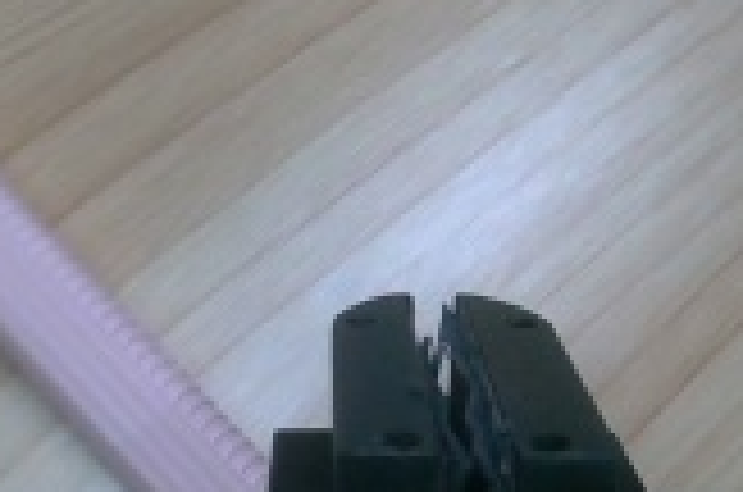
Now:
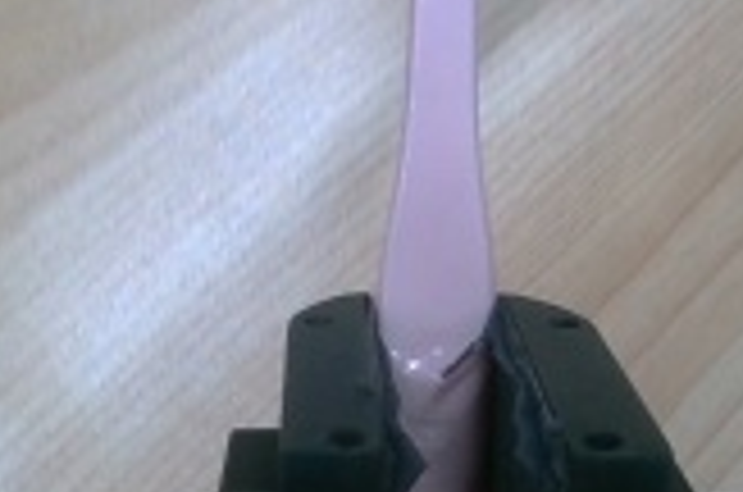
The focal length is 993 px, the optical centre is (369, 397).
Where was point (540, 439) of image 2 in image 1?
on the gripper
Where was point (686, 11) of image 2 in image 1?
out of view
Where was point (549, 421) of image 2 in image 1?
on the gripper
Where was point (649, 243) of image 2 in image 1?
out of view
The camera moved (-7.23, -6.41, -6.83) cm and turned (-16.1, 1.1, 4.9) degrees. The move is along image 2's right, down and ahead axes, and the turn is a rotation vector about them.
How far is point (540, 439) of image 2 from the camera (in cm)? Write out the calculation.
Match in image 1: it moves with the camera, so can't triangulate
Depth by eye: about 8.3 cm
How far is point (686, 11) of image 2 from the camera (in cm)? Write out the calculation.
Match in image 1: out of view, so can't triangulate
Depth by eye: about 18.3 cm
